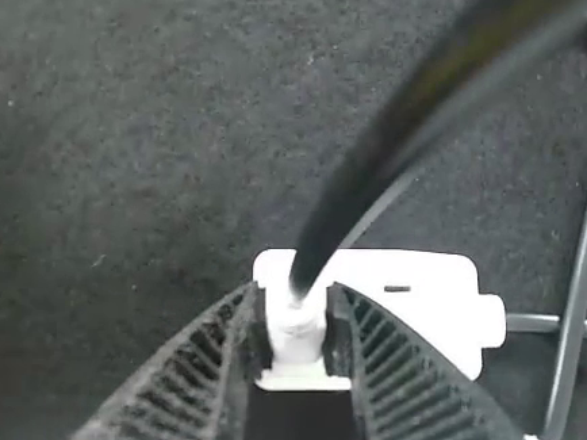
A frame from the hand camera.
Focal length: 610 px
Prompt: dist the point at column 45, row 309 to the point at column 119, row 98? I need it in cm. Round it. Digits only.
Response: 5

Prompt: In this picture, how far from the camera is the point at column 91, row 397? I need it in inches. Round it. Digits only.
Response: 6

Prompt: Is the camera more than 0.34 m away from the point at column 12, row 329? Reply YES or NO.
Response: NO

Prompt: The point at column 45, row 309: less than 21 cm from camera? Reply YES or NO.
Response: YES

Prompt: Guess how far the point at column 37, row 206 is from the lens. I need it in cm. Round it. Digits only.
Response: 15

